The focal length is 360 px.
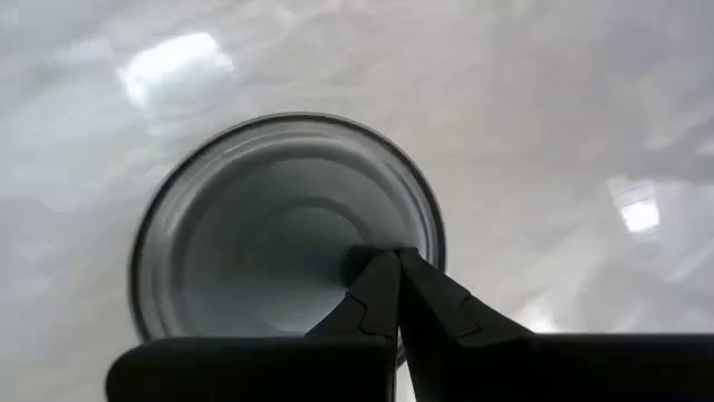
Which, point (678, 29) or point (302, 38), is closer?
point (302, 38)

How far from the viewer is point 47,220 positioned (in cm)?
9.6

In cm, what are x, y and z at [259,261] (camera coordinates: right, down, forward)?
(-3.3, 1.9, 11.8)

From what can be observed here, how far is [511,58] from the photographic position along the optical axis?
0.447 ft

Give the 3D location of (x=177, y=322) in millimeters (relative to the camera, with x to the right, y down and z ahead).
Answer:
(-57, 37, 112)

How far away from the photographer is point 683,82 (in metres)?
0.171

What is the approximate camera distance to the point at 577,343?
3.5 centimetres

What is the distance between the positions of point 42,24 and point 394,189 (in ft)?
0.347

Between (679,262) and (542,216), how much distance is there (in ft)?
0.353

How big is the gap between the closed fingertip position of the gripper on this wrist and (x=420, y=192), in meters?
0.032

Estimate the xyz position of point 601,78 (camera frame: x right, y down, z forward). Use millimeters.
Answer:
(104, -54, 153)

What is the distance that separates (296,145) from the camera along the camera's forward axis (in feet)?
0.374

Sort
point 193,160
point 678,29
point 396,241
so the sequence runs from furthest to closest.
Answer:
point 678,29
point 396,241
point 193,160

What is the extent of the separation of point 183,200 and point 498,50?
0.398 ft

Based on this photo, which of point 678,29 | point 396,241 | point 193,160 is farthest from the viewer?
point 678,29

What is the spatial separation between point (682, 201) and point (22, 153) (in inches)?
10.74

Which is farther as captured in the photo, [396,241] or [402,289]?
[396,241]

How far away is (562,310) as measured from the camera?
170mm

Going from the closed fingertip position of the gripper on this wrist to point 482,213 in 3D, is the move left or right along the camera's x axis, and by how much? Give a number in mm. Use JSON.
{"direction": "right", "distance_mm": 39}

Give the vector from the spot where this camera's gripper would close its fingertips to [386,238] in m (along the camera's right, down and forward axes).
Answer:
(-0.001, -0.007, 0.018)

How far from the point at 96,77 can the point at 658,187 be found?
0.774 ft

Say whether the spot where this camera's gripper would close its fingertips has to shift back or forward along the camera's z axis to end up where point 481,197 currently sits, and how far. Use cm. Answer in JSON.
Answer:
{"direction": "forward", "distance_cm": 3.3}

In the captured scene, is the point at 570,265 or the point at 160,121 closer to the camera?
the point at 160,121

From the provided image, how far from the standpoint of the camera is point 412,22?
4.76 inches

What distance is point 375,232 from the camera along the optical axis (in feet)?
0.414

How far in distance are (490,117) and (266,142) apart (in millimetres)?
84

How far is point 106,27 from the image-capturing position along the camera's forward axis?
0.307 feet
